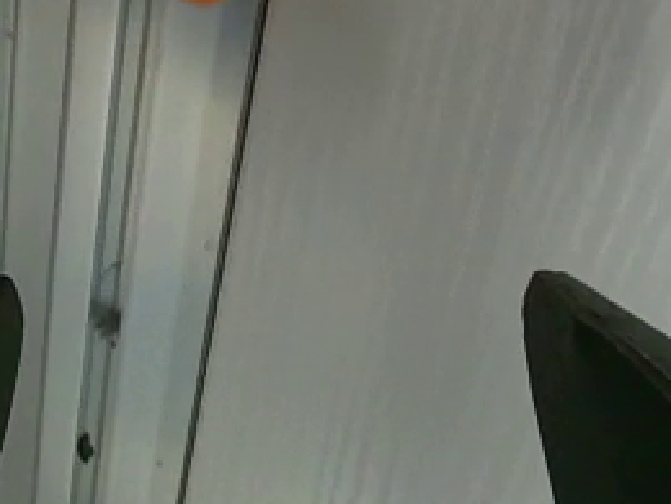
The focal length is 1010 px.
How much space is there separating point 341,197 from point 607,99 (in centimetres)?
5.2

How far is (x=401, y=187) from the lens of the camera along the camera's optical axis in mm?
195

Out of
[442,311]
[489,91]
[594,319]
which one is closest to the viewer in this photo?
[594,319]

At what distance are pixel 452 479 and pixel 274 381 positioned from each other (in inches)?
1.81

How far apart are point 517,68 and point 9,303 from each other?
0.097 metres

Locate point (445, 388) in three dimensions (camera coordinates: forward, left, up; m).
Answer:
(0.219, -0.023, -0.029)

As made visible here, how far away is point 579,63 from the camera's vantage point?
0.592 ft

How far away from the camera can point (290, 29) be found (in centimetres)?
18.1

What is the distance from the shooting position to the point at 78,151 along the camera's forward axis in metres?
0.196

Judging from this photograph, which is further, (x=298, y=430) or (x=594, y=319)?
(x=298, y=430)

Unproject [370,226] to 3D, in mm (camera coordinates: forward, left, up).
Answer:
(200, -7, 5)

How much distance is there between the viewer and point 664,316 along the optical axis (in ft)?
0.675

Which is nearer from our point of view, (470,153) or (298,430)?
(470,153)

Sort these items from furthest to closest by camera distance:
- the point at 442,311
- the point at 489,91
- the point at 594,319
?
the point at 442,311, the point at 489,91, the point at 594,319

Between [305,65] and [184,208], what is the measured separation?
4.0cm

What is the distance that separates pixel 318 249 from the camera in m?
0.204

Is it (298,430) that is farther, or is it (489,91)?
(298,430)

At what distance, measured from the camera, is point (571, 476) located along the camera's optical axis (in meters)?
0.130

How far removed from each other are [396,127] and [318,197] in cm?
2.1

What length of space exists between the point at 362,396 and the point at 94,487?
71mm

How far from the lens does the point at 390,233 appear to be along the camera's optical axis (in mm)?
201

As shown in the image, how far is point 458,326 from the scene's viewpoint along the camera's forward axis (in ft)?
0.690

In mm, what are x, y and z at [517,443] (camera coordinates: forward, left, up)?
(224, -39, -41)
